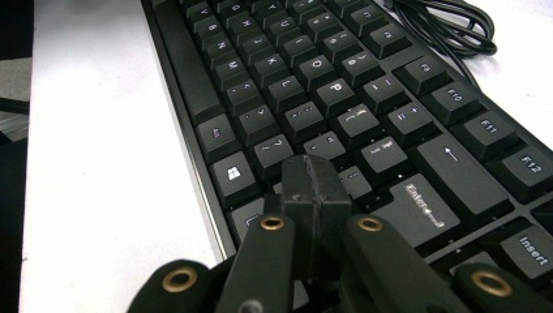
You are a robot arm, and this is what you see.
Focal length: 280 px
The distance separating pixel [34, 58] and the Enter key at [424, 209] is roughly 28.0 cm.
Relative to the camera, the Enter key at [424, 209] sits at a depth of 10.0 cm.
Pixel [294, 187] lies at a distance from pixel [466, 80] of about 10.3 cm.
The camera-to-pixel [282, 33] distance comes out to 15.7 cm.
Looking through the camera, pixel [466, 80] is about 12.5 cm away.
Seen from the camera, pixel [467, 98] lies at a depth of 11.7 cm.
